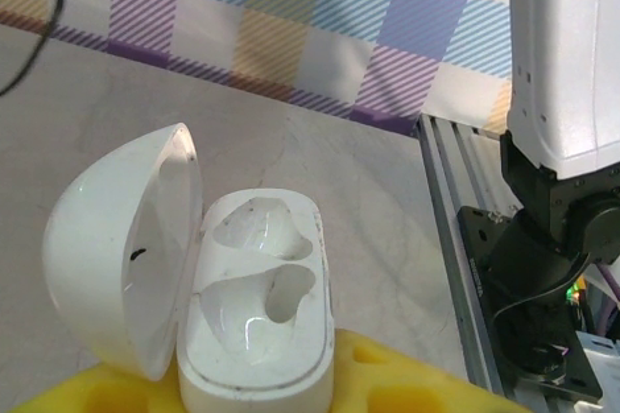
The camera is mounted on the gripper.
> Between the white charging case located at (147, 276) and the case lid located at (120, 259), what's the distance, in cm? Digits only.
1.3
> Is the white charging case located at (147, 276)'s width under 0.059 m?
yes
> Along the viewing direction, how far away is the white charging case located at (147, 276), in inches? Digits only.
2.8
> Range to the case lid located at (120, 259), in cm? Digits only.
5.9
